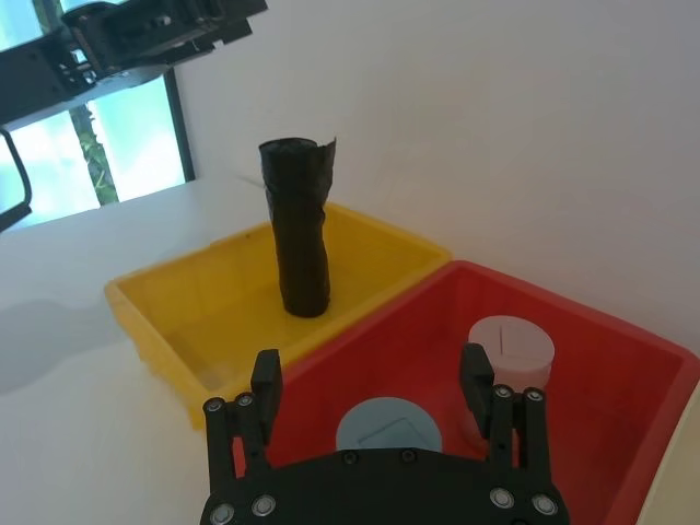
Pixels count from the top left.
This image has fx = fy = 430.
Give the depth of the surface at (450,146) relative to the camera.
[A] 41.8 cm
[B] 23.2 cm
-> A
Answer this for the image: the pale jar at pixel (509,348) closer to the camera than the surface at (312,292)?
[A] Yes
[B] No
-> A
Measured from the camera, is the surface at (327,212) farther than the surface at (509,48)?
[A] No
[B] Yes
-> B
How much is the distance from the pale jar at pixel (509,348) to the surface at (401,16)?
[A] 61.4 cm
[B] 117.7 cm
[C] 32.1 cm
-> C
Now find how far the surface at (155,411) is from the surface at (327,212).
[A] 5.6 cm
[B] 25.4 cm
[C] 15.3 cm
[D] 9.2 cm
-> B
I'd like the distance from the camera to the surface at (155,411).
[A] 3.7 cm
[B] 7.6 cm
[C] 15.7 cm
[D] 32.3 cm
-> D
